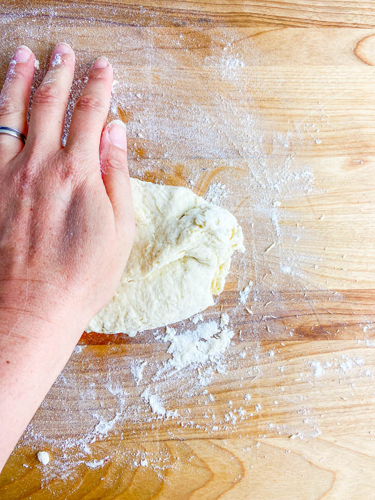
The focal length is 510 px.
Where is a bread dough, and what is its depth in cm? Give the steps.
Position in the image: (170, 260)
Endpoints: (127, 334), (206, 201)
Size in pixels = sqrt((206 - 127)**2 + (334 - 201)**2) = 155 px
Real size ~ 11.3 cm
Depth = focal length * real size / size in pixels = 510 * 11.3 / 155 = 37.2 cm
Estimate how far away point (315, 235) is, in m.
0.42
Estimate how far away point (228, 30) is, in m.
0.41
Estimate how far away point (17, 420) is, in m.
0.30
